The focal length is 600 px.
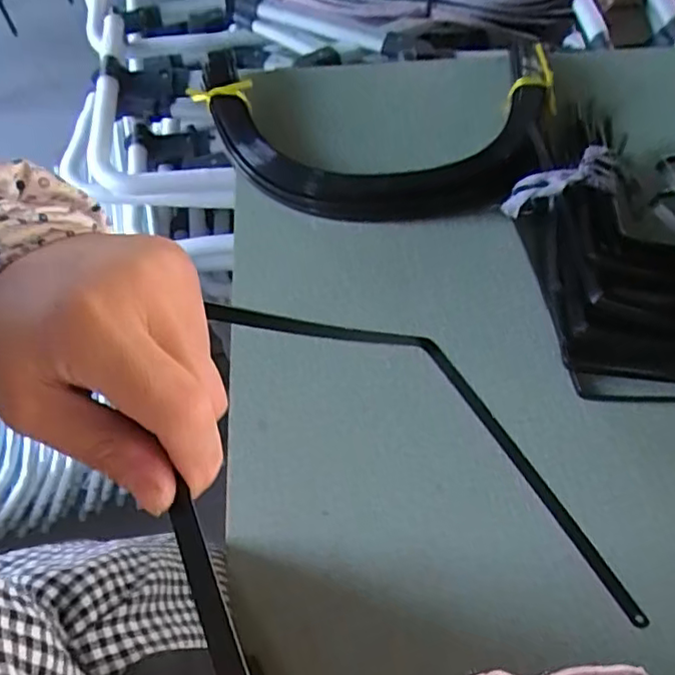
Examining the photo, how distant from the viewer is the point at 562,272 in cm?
60.5

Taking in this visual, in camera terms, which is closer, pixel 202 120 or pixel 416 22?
pixel 416 22

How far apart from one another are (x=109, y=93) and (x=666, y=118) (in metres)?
0.892

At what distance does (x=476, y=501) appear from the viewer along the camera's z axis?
570 millimetres

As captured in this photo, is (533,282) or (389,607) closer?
(389,607)

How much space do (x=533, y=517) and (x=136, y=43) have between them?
115.5 centimetres

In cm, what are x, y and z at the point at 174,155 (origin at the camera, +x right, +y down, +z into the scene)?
(-30.4, -33.9, 111.8)

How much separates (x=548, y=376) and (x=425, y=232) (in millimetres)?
220

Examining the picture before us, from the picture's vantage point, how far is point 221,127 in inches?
31.61

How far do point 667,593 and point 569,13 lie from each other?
37.99 inches

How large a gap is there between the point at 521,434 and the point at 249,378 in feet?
0.934

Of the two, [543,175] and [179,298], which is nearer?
[179,298]

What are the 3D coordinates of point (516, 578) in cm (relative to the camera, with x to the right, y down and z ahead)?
(15.9, 21.5, 53.4)

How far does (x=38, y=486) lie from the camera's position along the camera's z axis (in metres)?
1.060

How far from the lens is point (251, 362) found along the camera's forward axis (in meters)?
0.648

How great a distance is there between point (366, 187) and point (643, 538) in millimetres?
468

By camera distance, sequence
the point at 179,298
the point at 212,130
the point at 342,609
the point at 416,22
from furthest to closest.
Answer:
the point at 212,130
the point at 416,22
the point at 342,609
the point at 179,298

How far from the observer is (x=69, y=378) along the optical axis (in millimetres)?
190

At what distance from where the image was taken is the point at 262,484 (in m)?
0.582

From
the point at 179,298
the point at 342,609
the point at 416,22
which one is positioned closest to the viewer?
the point at 179,298

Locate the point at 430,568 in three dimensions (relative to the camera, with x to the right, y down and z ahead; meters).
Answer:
(0.084, 0.209, 0.543)

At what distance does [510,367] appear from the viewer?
2.071 feet

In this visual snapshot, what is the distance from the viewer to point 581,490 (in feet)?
1.863
